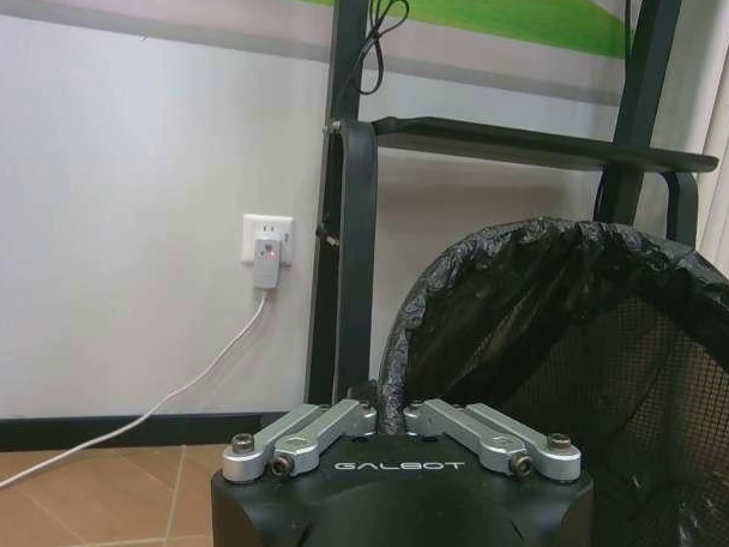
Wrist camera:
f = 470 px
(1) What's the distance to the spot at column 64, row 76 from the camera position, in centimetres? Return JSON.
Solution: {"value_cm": 70.8}
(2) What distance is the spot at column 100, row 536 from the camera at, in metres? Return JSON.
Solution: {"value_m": 0.644}
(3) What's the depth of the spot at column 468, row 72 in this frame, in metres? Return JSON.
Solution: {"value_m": 0.851}
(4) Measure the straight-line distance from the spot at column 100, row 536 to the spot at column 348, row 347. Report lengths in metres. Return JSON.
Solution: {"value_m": 0.453}
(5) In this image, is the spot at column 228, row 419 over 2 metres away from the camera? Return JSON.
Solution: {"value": false}
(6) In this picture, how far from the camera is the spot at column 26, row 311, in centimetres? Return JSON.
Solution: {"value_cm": 76.8}
